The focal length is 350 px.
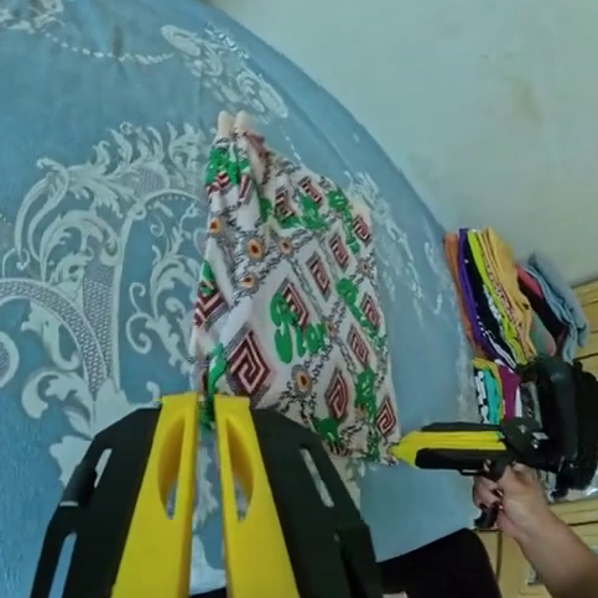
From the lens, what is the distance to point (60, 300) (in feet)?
0.722

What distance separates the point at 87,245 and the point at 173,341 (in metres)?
0.111

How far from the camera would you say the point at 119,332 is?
0.248 m

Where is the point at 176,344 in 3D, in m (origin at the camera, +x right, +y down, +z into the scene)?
(-0.105, 0.037, 0.287)

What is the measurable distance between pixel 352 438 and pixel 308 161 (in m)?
0.537

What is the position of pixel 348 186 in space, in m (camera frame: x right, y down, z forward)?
(0.120, -0.262, 0.823)

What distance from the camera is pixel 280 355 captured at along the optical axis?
33.9 centimetres

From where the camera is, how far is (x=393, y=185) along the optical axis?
120.4 centimetres

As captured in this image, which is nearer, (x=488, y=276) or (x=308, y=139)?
(x=308, y=139)

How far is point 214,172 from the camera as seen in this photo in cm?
43.1

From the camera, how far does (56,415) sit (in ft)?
0.590

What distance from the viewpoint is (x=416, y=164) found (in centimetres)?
142.0

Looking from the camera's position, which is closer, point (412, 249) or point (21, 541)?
point (21, 541)

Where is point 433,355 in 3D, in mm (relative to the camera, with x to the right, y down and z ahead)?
(341, 123, 859)

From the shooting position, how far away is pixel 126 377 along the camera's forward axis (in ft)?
0.771

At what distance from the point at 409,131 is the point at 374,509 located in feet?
4.263

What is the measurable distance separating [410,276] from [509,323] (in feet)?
1.885

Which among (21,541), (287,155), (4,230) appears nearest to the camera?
(21,541)

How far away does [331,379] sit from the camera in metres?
0.403

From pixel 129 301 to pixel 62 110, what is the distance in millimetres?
242

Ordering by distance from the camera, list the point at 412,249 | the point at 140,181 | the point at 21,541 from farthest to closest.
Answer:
the point at 412,249, the point at 140,181, the point at 21,541

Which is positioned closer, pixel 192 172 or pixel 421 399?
pixel 192 172
